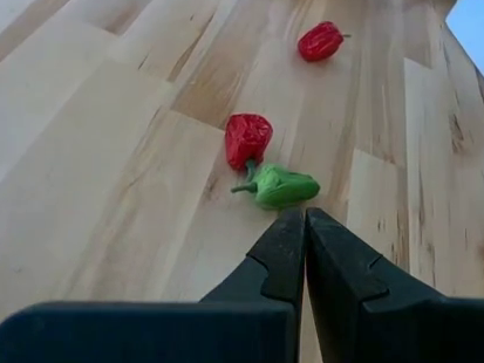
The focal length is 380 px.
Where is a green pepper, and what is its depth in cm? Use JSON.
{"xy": [284, 187], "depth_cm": 20.6}
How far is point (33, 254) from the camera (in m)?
0.165
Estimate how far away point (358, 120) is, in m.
0.291
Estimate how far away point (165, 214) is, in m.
0.196
